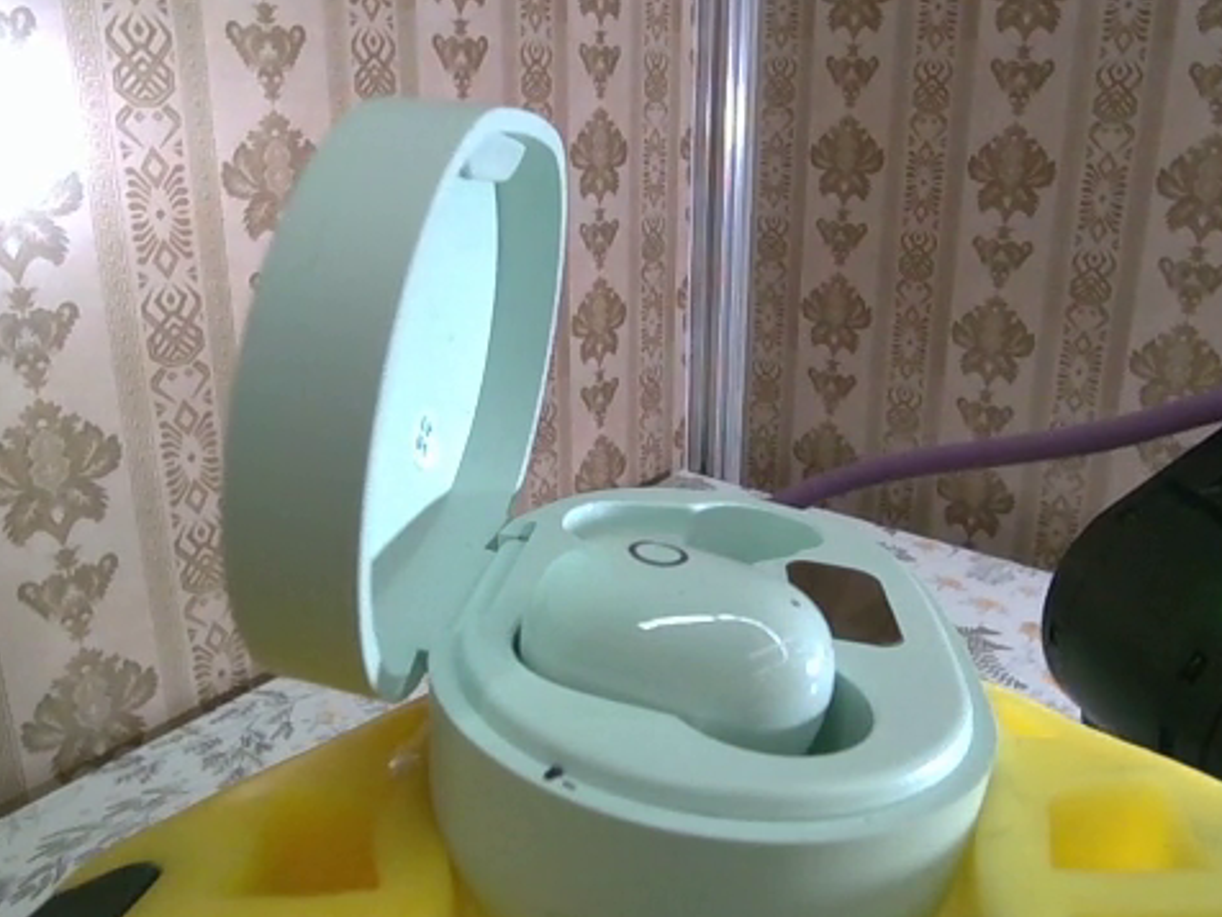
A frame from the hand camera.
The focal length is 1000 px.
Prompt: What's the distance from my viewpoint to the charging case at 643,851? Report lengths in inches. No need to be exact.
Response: Somewhere near 2 inches.

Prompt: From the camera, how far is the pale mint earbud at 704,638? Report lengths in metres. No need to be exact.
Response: Around 0.06 metres.

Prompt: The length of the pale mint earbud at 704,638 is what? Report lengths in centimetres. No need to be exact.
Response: 2 centimetres.

